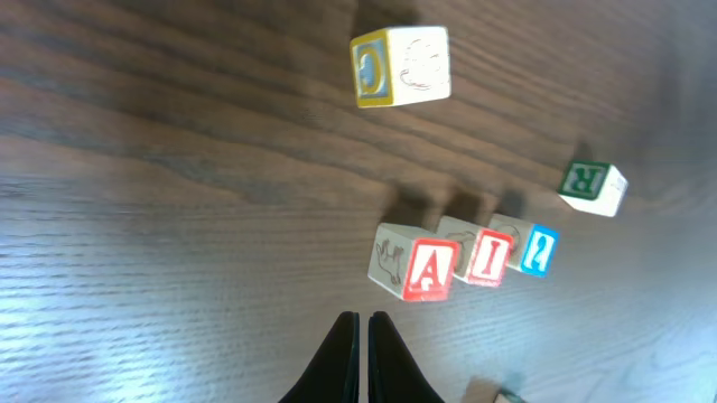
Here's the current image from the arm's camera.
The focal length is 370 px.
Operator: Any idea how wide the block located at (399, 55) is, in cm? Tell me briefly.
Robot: About 2.9 centimeters, judging by the image.
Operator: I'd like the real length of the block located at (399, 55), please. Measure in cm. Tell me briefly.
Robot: It's about 4.2 centimeters long.
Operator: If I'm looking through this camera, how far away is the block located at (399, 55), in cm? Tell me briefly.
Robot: Depth: 14.2 centimeters.
